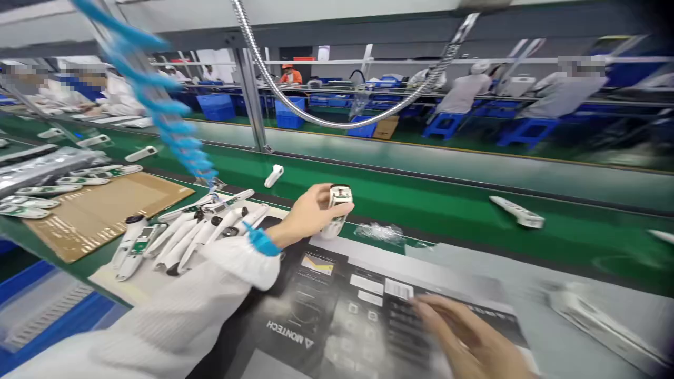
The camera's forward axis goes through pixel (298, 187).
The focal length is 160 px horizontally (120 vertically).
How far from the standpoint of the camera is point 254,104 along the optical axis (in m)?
0.633

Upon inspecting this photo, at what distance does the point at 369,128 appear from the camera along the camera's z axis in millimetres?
2667

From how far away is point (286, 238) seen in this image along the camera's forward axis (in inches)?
9.03

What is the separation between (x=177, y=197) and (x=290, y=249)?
0.430 metres

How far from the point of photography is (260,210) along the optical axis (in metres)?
0.461

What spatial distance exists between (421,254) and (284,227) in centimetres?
33.6

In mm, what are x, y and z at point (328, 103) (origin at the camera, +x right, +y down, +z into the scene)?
(835, -3131, 4623)

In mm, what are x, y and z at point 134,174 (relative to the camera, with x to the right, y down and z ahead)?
(-645, -69, 644)

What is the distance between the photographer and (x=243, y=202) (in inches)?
19.23

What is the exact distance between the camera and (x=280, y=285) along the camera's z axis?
315 millimetres

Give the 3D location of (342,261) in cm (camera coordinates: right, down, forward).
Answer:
(9.3, 20.7, 34.7)

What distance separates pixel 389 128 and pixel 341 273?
114.97 inches

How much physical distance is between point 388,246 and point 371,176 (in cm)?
35.1

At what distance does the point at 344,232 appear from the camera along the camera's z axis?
1.350 feet

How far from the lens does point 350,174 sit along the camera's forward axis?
2.120ft

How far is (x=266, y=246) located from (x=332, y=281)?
20.0 cm

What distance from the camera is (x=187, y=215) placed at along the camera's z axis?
423 millimetres
